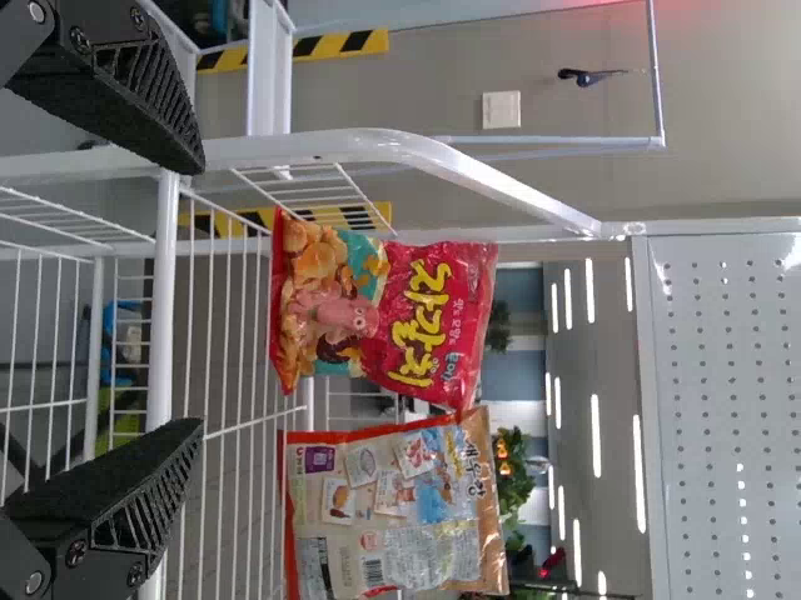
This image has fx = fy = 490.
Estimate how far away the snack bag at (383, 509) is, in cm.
46.2
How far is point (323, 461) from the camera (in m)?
0.47
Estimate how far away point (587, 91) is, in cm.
153.4
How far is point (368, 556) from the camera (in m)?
0.44
